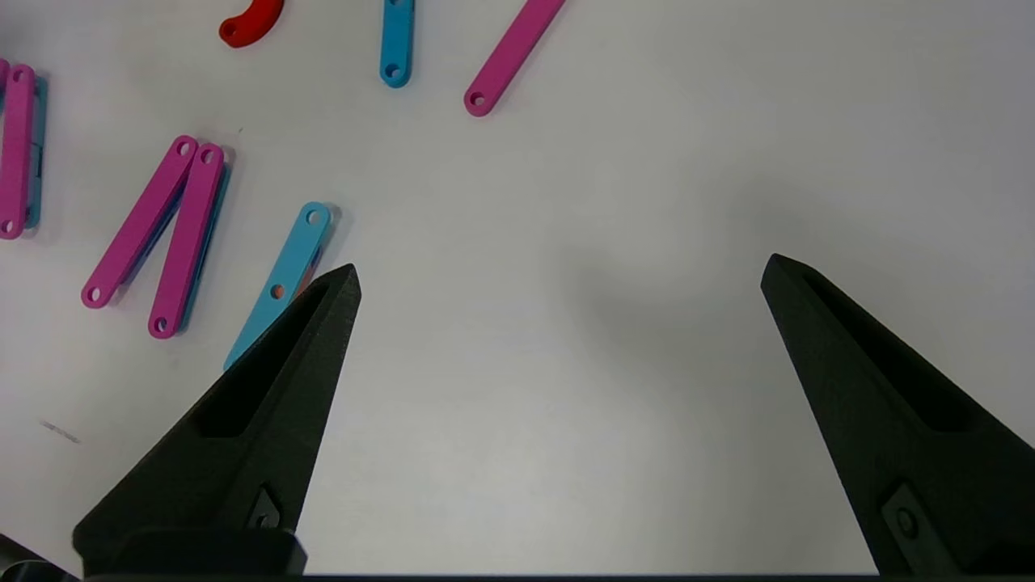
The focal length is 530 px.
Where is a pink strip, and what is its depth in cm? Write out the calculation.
Pixel: (206, 170)
Edges: (160, 338), (213, 145)
Size in pixels = sqrt((213 - 160)^2 + (338 - 145)^2) = 200 px
True size: about 12.9 cm
Distance from the camera = focal length * true size / size in pixels = 530 * 12.9 / 200 = 34.2 cm
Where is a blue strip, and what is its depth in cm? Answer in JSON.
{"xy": [300, 253], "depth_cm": 31.7}
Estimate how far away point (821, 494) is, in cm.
25.8
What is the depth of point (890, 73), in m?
0.28
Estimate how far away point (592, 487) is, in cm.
27.7
